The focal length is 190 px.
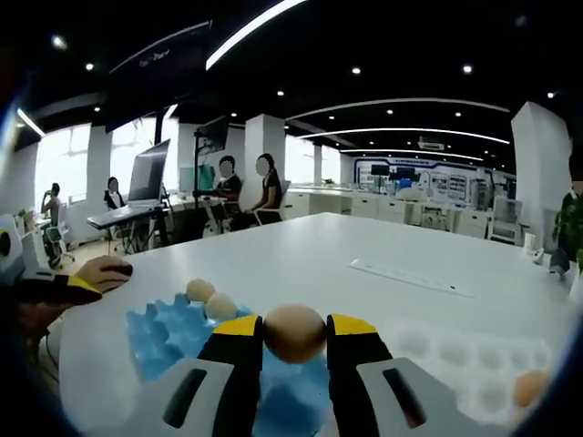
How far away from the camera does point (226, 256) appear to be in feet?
1.56

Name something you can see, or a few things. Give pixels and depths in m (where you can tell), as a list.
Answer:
- blue egg tray (168,332): 0.154 m
- clear tray (455,360)
- brown egg (294,332): 0.092 m

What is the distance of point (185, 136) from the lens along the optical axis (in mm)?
3895

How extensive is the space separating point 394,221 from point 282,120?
389.5cm

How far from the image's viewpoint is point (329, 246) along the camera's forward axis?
1.831 ft

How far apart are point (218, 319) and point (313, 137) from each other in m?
6.64

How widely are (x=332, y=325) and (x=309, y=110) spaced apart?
201.58 inches

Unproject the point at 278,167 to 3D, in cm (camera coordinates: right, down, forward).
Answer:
(-43.0, -152.1, 488.0)

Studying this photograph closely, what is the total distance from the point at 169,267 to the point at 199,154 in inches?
67.25

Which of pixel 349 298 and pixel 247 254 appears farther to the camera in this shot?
pixel 247 254

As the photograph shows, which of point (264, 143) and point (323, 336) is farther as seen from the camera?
point (264, 143)

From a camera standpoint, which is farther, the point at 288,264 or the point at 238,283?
the point at 288,264

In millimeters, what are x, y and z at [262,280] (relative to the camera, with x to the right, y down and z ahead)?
(-62, 107, 361)

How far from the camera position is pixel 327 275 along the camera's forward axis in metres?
0.38

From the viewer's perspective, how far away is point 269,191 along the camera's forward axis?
223.2 cm

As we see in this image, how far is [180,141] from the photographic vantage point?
12.602ft

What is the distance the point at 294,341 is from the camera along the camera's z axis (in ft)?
0.30

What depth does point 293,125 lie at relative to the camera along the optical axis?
541.4 centimetres
